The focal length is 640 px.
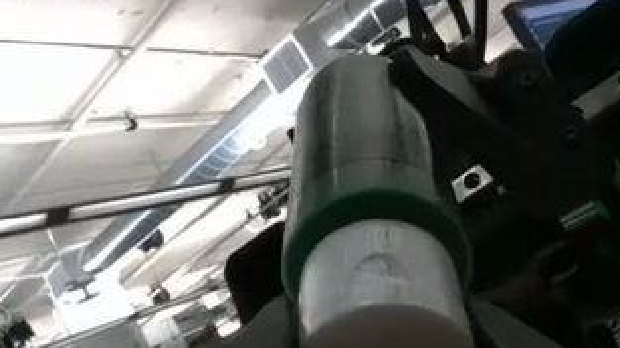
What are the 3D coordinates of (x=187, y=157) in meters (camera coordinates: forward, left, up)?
(4.207, 0.796, 0.105)

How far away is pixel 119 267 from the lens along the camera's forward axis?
14.530 ft

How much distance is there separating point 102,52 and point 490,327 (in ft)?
10.96

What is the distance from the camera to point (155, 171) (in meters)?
4.55

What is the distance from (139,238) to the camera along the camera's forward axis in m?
4.44

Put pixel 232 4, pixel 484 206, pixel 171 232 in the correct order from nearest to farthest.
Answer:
pixel 484 206, pixel 232 4, pixel 171 232

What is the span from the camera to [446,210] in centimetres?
10.7

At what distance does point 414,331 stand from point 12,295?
4.79m

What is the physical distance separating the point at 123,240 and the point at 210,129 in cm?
99.9

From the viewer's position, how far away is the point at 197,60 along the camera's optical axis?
3701 mm

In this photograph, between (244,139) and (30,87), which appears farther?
(244,139)

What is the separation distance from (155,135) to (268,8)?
1133mm

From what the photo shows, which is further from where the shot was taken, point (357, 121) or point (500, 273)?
point (500, 273)

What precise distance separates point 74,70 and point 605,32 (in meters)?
3.29

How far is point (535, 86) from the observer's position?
0.548ft

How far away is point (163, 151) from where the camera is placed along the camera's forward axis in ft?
14.28

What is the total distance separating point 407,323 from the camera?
0.280 ft

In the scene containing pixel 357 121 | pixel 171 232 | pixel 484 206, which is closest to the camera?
pixel 357 121

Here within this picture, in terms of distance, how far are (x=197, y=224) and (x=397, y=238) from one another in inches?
183.97

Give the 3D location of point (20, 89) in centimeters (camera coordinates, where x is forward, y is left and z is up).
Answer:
(312.1, 138.5, 40.0)

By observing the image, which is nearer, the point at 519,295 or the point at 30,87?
the point at 519,295

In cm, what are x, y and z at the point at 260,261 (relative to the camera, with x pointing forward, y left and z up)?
(24.2, 1.9, -3.4)

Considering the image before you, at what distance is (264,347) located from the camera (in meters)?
0.08
